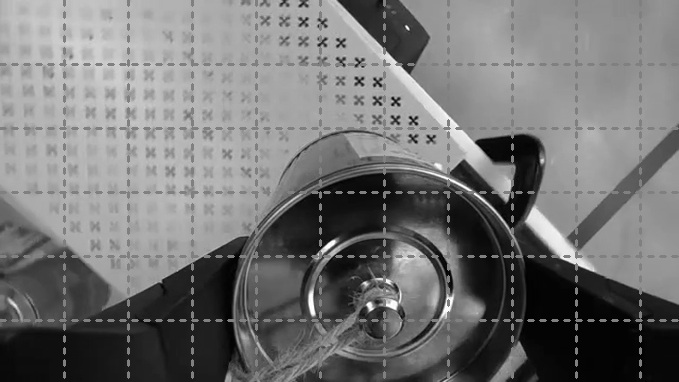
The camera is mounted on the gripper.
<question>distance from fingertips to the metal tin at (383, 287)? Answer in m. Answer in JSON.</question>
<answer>{"estimate_m": 0.026}</answer>
